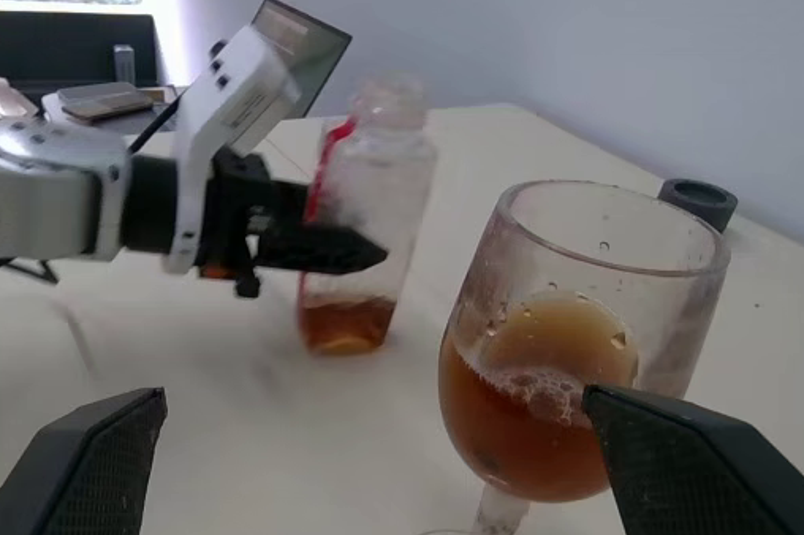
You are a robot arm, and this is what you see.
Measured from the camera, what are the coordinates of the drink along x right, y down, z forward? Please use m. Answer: (0.014, -0.014, 0.375)
